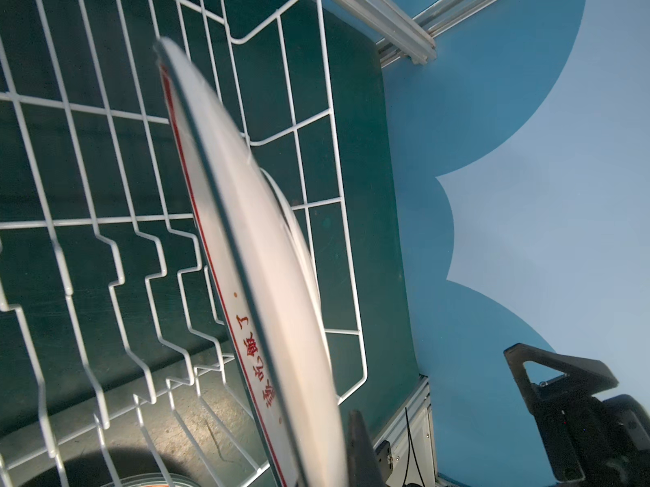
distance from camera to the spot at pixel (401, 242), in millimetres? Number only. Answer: 626
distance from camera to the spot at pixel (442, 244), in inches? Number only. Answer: 22.4
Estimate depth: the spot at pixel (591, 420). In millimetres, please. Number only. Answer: 189
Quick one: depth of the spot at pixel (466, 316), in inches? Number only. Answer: 22.4
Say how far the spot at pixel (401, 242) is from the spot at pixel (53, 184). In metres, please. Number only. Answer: 0.562
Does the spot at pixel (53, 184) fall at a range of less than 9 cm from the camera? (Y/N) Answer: N
